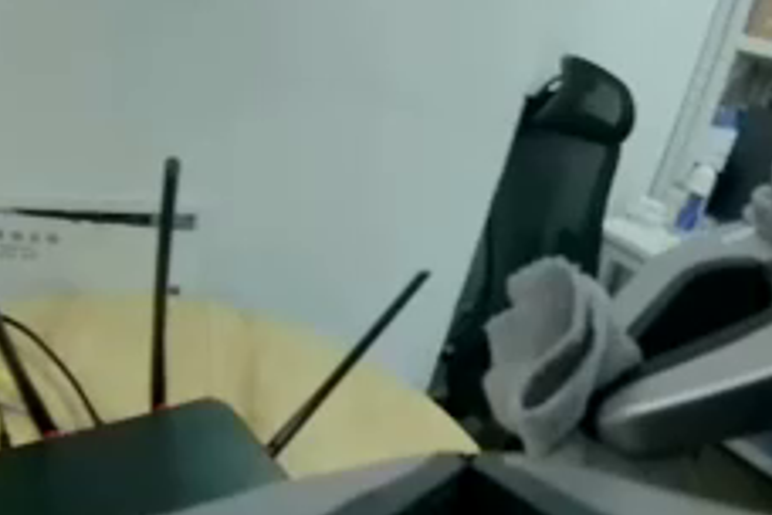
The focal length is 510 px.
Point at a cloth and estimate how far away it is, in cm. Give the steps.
Pixel: (553, 347)
Opposite edges: (491, 412), (605, 286)
Apparent size = sqrt((605 - 491)^2 + (412 - 286)^2) = 170 px
True size ≈ 5.1 cm
Depth = focal length * true size / apparent size = 510 * 5.1 / 170 = 15.3 cm
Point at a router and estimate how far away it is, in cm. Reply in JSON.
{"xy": [62, 496], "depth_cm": 22.8}
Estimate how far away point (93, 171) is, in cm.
46.2
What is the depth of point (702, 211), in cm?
143.3
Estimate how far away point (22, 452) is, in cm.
23.9
